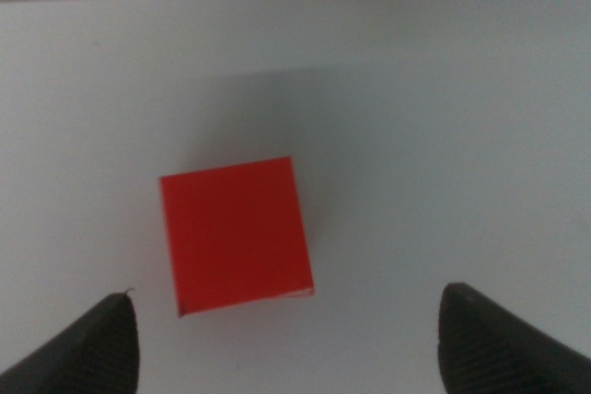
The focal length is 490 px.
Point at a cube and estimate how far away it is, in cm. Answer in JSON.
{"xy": [236, 236], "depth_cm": 17.9}
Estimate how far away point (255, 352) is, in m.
0.224
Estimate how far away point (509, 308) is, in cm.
23.9
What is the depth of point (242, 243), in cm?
17.9
